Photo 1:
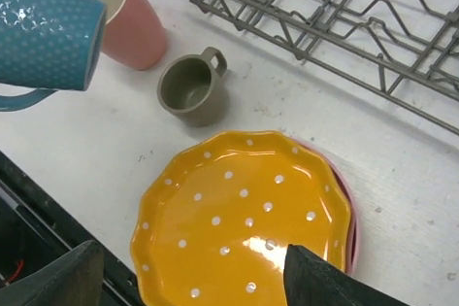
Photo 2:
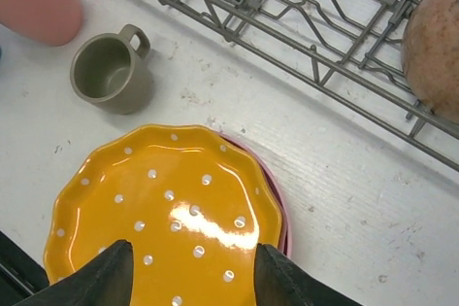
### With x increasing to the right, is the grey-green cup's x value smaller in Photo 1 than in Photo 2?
no

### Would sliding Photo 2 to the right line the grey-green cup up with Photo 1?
yes

